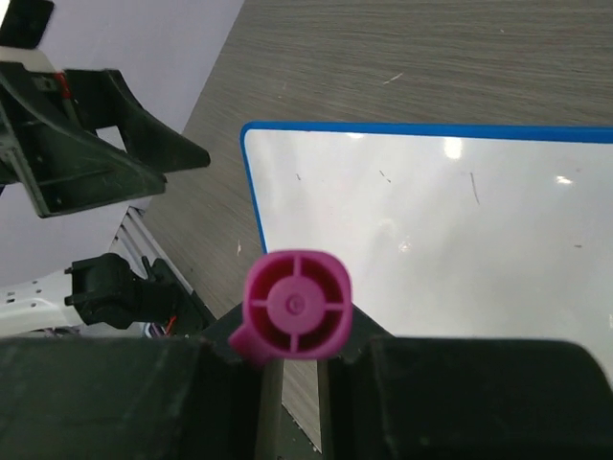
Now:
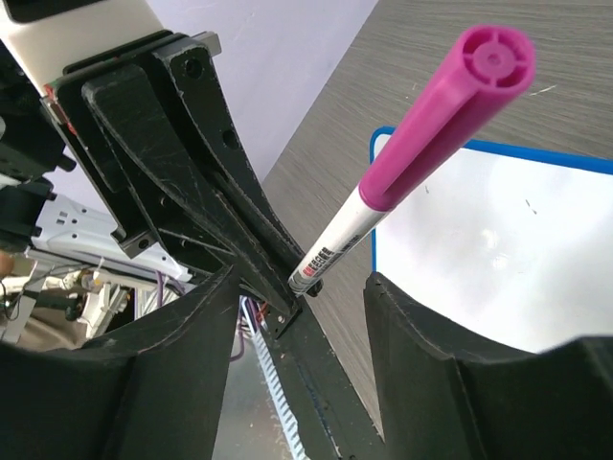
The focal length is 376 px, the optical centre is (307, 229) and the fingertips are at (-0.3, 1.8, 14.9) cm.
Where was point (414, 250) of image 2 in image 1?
[298, 236]
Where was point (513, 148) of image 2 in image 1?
[366, 124]
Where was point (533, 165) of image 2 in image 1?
[383, 138]
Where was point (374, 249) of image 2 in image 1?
[264, 245]
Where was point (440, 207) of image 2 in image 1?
[313, 192]
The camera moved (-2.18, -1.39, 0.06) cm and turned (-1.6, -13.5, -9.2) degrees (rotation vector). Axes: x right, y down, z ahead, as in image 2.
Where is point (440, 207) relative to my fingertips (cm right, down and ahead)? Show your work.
Same point in image 1: (313, 192)
Lens distortion: small
Corrected for the turn = (313, 192) rotated by (1.6, 13.5, 9.2) degrees = (410, 189)
Parallax in x = 410 - 440 = -30 px
Pixels from centre = 410 - 307 = 103 px
Depth = (focal length * move right - pixels from centre * move ahead) / parallax = (376 * (-2.18) - 103 * 0.06) / (-30) = (-819.68 - 6.18) / (-30) = -825.86 / (-30) = 27.5 cm
Right of the camera = (x - centre x) * depth / focal length = (440 - 307) * 27.5 / 376 = 9.7 cm
Down from the camera = (y - centre y) * depth / focal length = (207 - 229) * 27.5 / 376 = -1.6 cm
From the fingertips = (right, down, depth) - fingertips = (9.7, -1.6, 27.5) - (-0.3, 1.8, 14.9) = (10.0, -3.4, 12.6) cm
Between the fingers? no
